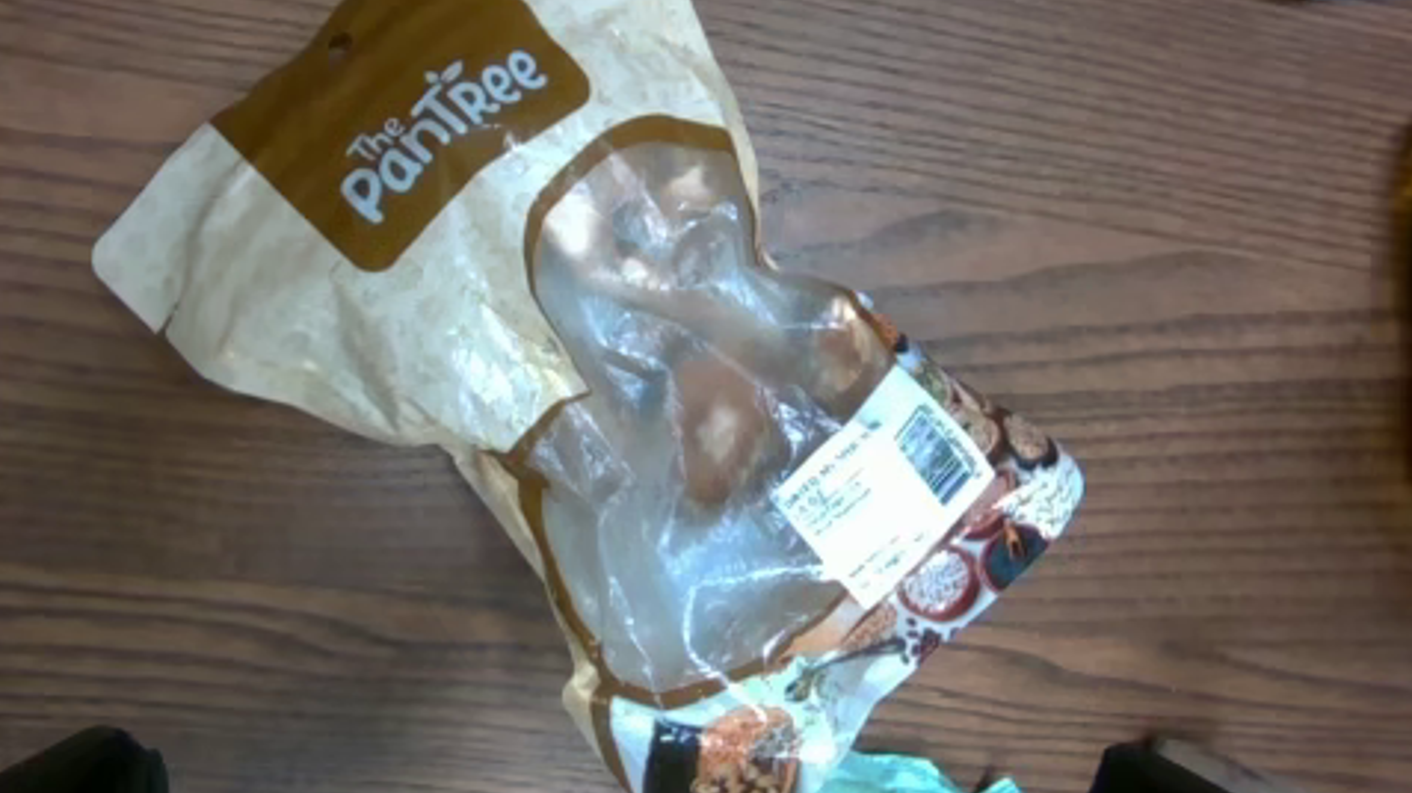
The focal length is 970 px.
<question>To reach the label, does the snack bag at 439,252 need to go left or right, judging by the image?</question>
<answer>right</answer>
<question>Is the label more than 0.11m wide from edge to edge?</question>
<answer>nope</answer>
